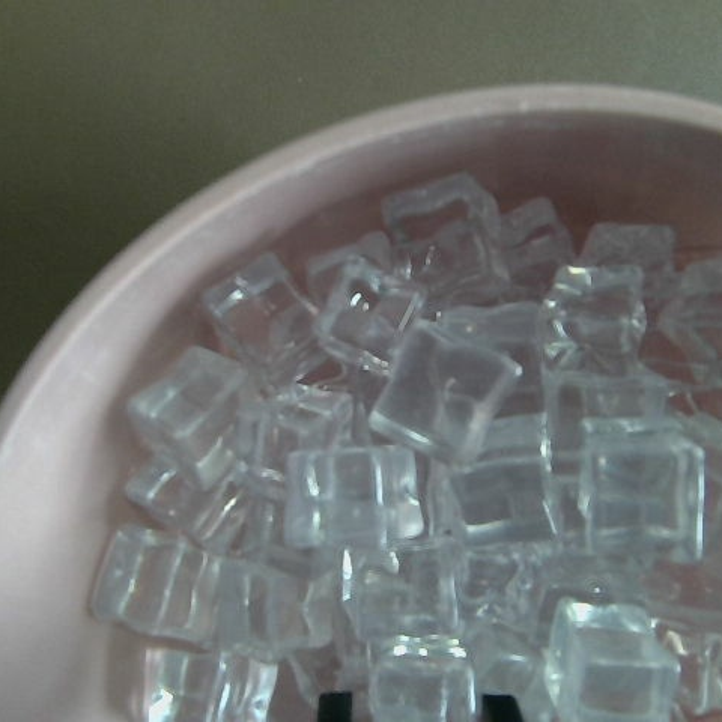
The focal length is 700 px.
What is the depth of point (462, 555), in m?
0.163
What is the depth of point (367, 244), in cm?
15.9
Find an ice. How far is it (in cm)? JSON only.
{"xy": [448, 384], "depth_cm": 14.2}
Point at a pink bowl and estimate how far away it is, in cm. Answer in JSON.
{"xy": [618, 154], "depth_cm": 12.2}
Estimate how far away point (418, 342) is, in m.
0.142
